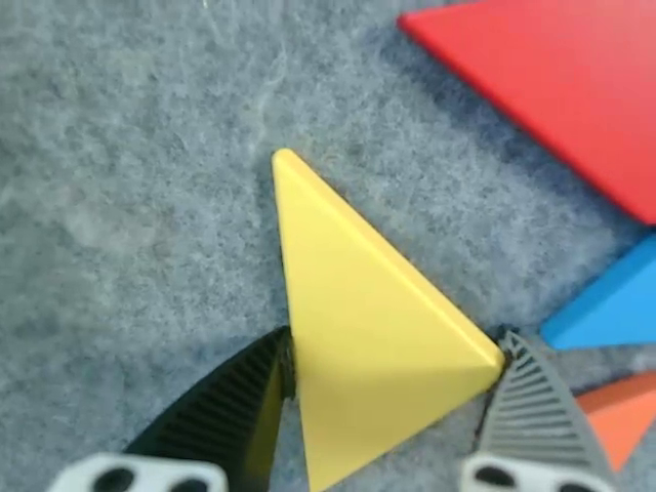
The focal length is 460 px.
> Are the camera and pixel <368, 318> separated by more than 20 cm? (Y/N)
N
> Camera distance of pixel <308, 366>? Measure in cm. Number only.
11.7
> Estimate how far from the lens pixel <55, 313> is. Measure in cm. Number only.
11.7
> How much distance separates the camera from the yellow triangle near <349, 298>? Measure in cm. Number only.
10.7
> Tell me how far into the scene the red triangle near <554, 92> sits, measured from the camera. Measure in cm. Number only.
8.8
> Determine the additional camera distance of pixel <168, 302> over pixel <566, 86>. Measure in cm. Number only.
2.8
